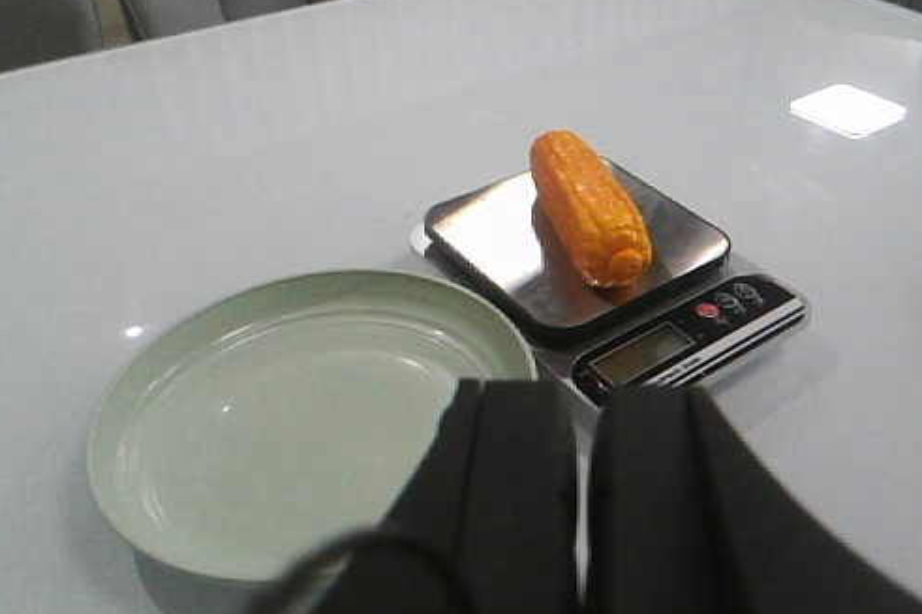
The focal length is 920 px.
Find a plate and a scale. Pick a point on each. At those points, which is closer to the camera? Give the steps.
Plate: at (267, 430), depth ~ 43.3 cm
Scale: at (705, 305), depth ~ 49.4 cm
Depths: 43.3 < 49.4
Closer to the camera: plate
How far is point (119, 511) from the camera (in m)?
0.375
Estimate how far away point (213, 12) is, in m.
1.095
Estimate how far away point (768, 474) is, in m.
0.090
